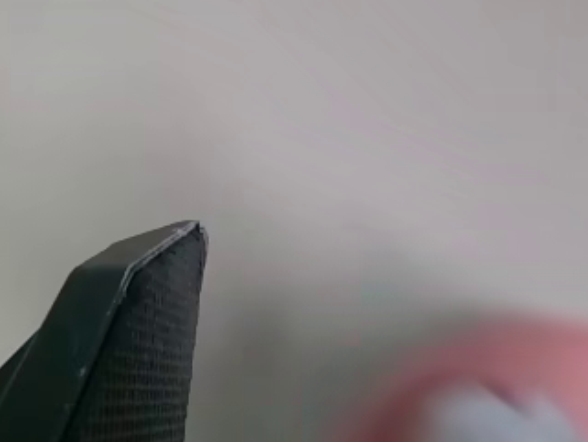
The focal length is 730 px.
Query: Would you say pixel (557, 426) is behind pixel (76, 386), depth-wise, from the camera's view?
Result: Yes
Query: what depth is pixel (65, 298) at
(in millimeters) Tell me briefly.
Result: Pixel (65, 298) sits 74 millimeters from the camera.
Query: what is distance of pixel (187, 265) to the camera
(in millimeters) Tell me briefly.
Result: Pixel (187, 265) sits 96 millimeters from the camera.
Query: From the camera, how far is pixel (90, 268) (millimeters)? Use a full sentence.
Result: The distance from the camera to pixel (90, 268) comes out to 78 millimeters.
